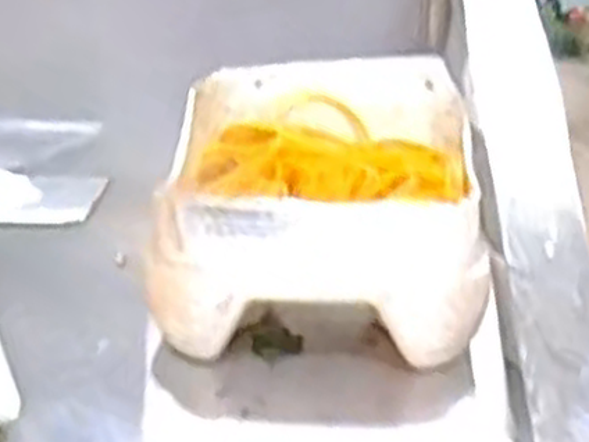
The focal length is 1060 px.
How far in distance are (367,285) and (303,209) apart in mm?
41

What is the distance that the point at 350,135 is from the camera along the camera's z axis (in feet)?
1.91

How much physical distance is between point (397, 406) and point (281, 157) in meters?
0.15

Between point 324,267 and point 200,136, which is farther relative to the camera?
point 200,136

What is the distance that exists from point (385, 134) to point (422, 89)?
0.104ft

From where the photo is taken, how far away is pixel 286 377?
46.4 centimetres

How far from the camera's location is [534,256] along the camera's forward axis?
43.4cm

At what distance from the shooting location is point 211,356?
46.0 cm

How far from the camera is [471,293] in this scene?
0.45 metres

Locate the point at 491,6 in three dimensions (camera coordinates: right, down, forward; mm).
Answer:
(103, -112, 554)

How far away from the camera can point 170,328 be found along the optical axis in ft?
1.49

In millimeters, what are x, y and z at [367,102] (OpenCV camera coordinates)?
(40, -65, 579)

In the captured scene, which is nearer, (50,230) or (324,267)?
(324,267)

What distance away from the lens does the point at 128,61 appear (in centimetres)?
91.8

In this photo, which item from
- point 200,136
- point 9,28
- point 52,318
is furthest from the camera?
point 9,28

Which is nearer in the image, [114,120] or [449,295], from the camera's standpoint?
[449,295]

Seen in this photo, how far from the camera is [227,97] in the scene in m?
0.59

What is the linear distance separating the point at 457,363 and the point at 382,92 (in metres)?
0.18

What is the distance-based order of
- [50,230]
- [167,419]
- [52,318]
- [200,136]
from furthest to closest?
[50,230]
[200,136]
[52,318]
[167,419]

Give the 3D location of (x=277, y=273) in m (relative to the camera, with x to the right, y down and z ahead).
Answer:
(-0.007, 0.022, 0.441)

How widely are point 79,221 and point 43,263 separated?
0.09 m

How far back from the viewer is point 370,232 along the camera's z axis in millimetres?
429

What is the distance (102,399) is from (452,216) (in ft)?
0.53
